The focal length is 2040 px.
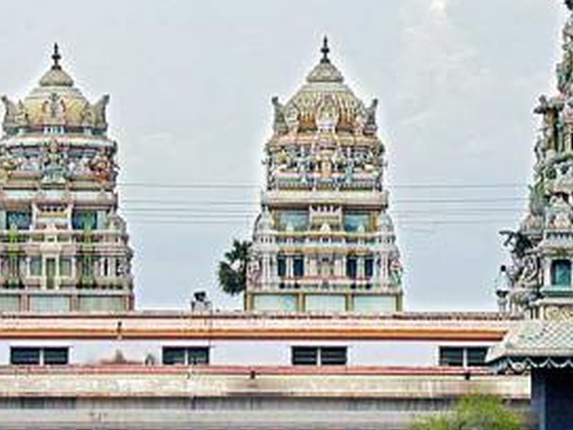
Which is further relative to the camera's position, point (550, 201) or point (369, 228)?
point (369, 228)

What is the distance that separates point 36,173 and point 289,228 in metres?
9.18

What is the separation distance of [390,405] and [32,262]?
125 ft

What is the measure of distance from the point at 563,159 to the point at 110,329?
63.0ft

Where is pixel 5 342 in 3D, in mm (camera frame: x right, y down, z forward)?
(-6816, 3093, 50039)

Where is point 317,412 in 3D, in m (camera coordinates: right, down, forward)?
(0.50, 3.19, 33.12)

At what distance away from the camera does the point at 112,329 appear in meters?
49.9

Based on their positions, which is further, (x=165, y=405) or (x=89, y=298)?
(x=89, y=298)

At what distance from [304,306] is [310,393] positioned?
36114 mm

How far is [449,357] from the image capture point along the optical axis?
49700 millimetres

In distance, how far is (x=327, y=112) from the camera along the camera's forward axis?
7494 centimetres

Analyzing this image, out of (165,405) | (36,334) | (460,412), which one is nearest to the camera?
(460,412)

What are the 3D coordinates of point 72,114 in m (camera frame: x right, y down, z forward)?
(-7.67, -3.60, 73.85)

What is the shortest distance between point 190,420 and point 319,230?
41451 mm

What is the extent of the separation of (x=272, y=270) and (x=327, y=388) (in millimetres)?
35659

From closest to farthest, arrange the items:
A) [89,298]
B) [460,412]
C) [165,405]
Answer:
[460,412]
[165,405]
[89,298]

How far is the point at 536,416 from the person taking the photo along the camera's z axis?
31827 mm

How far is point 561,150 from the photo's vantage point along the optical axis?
3357 centimetres

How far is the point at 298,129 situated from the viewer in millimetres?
74762

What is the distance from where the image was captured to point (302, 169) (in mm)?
74016

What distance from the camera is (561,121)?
33406 millimetres

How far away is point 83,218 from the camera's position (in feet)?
238
